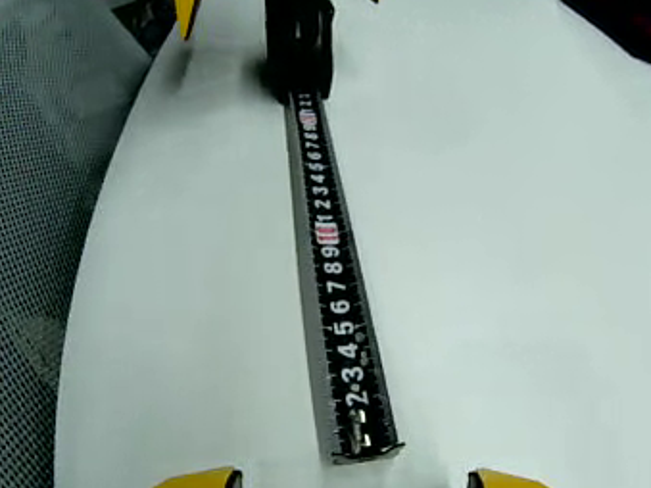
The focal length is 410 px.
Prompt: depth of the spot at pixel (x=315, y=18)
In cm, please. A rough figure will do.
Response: 25 centimeters

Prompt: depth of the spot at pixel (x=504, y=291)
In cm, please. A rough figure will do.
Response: 18 centimeters

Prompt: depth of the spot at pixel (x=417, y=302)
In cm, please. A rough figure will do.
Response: 18 centimeters

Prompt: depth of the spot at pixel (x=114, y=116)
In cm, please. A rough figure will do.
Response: 31 centimeters

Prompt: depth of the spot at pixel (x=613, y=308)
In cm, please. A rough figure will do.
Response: 17 centimeters

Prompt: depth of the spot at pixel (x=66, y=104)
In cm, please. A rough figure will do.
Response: 26 centimeters

